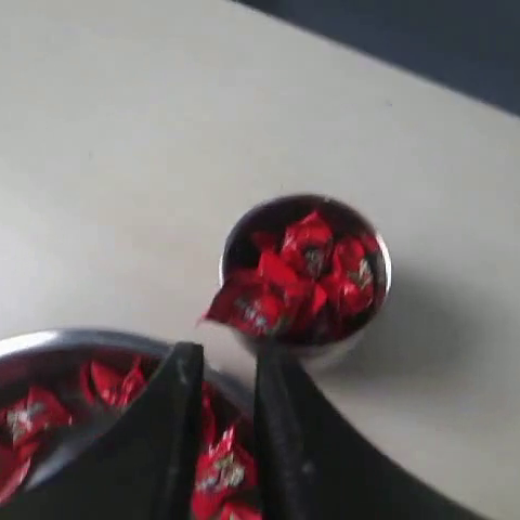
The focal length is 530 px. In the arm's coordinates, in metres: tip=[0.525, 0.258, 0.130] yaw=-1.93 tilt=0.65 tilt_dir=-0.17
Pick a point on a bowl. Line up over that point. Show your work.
Bowl: pixel (275, 213)
Spot straight below the gripper: (266, 385)
Offset right in the picture ≈ 0.007 m
Offset up in the picture ≈ 0.067 m
Picture right, in the arm's axes = (cos(yaw), sin(yaw)) = (cos(-1.93), sin(-1.93)) = (-0.352, -0.936)
Picture up, in the arm's axes = (-sin(yaw), cos(yaw)) = (0.936, -0.352)
Move = offset right · picture right + offset up · picture up = 0.007 · (-0.352, -0.936) + 0.067 · (0.936, -0.352) = (0.060, -0.030) m
Target = tip + move = (0.525, 0.258) + (0.060, -0.030) = (0.585, 0.228) m
Length of the move = √(0.060² + (-0.030)²) = 0.067 m
Lined up already (within 0.02 m)? 0.067 ≥ 0.02, so no
